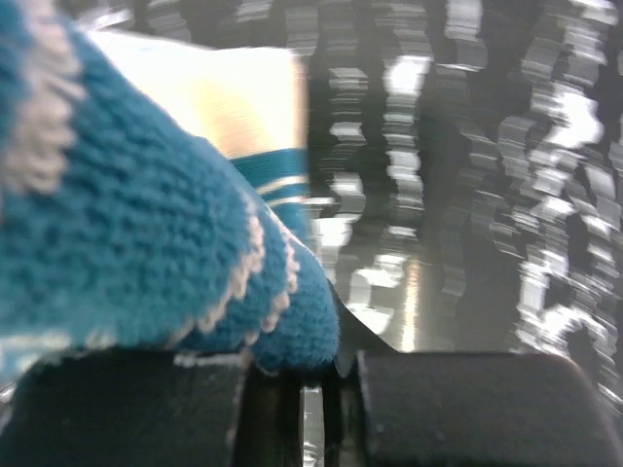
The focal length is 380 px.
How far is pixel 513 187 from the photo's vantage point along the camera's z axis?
253mm

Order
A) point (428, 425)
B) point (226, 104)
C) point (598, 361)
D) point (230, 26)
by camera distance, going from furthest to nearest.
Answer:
point (598, 361) → point (230, 26) → point (226, 104) → point (428, 425)

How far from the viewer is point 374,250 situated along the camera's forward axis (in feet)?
0.78

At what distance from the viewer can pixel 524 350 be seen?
0.843 ft

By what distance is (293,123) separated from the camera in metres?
0.20

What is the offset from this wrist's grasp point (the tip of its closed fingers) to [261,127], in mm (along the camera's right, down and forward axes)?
(-25, -74, 41)

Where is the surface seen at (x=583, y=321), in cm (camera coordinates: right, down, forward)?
(18.8, 5.9, 26.4)

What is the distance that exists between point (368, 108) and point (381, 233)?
0.08 metres

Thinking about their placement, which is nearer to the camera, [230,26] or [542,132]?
[230,26]

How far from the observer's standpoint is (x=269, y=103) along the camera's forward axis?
0.20 meters

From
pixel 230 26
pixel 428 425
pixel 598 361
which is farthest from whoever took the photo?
pixel 598 361

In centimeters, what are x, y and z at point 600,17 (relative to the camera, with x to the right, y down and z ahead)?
(19.7, -15.2, 26.1)

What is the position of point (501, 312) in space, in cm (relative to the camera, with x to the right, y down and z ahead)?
(12.5, 5.0, 25.4)

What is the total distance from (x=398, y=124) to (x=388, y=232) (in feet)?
0.22

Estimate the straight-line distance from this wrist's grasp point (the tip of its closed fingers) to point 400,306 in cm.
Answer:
11.1

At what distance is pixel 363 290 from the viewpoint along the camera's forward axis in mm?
237

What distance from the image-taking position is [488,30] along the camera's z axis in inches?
9.74

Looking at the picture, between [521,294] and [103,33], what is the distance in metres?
0.30

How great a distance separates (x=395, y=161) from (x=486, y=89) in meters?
0.08

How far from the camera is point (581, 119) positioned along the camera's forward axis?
0.26m

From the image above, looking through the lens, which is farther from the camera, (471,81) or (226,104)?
(471,81)

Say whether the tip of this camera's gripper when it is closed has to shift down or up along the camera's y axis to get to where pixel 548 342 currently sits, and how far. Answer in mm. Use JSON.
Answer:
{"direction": "down", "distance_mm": 53}

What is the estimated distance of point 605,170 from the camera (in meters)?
0.26

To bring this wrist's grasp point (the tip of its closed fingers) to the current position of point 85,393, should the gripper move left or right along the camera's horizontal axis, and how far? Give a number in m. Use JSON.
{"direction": "left", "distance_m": 0.018}

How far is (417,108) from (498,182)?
0.07m

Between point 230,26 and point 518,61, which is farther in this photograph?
point 518,61

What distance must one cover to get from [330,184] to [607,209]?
200mm
